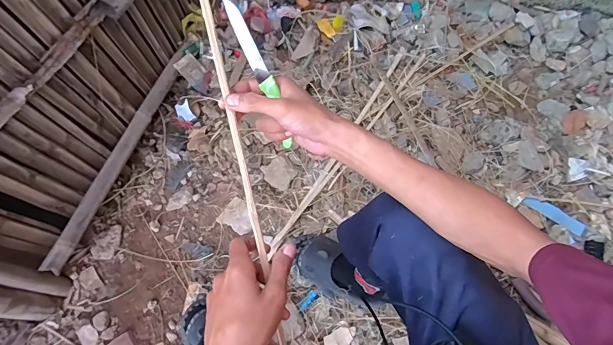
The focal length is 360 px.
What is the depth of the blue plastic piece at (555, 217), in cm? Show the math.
Edges: (526, 197), (585, 232)
True size ≈ 20.8 cm
Size in pixels = √((585 − 526)² + (232 − 197)²) = 69 px
Depth = focal length × true size ÷ size in pixels = 360 × 20.8 ÷ 69 = 108.5 cm
